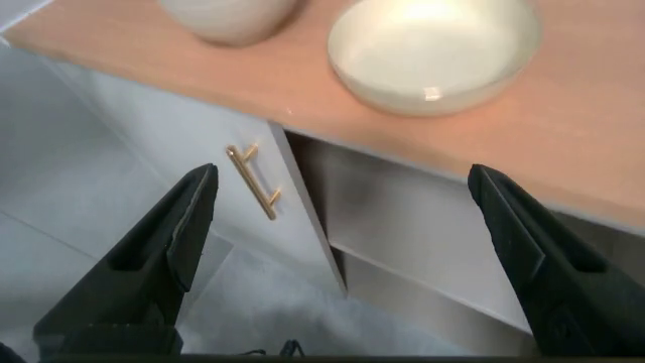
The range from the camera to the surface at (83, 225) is 64 centimeters.
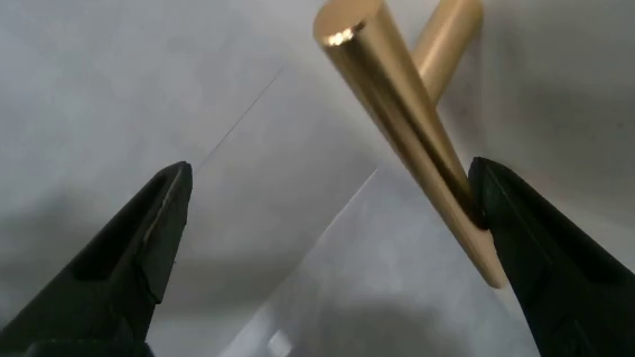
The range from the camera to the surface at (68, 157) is 50 centimeters.
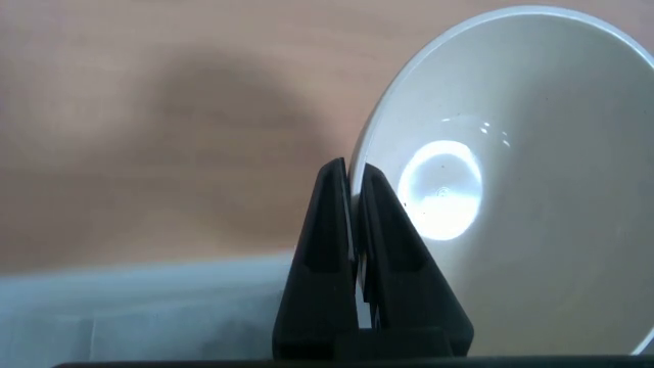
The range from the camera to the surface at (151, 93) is 25 centimeters.
